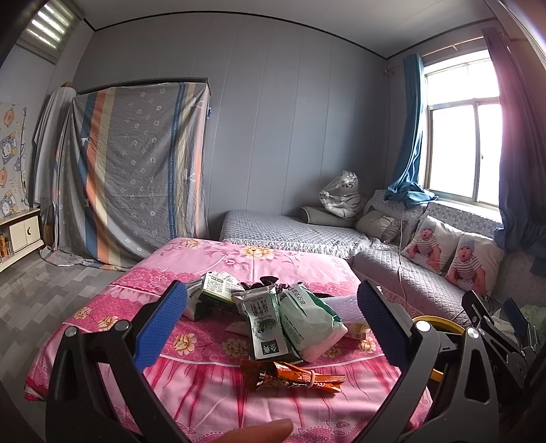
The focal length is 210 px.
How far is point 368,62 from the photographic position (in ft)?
6.857

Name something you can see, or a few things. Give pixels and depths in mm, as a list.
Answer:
- orange wrapper (293, 377): 229 mm

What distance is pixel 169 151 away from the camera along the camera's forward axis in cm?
143.9

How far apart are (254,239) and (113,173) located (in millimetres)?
1320

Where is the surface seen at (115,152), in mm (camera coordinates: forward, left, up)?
(1316, 1326, 575)

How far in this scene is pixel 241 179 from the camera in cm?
212.5

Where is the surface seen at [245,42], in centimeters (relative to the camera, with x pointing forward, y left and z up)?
(175.0, 33.0, 206.8)

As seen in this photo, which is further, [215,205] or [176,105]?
[215,205]

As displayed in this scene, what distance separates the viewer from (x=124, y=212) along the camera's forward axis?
4.719 ft

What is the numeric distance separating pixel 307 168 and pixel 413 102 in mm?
1467

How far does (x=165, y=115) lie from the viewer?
1360mm

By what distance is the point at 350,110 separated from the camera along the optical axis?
7.201 feet

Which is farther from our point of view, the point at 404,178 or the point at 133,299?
the point at 404,178

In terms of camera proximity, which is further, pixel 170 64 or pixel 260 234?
pixel 170 64

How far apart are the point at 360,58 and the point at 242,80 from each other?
171.8cm

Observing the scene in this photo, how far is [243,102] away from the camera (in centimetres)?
193.6

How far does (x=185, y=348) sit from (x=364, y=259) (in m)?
1.284

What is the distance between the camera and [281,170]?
2.195 m
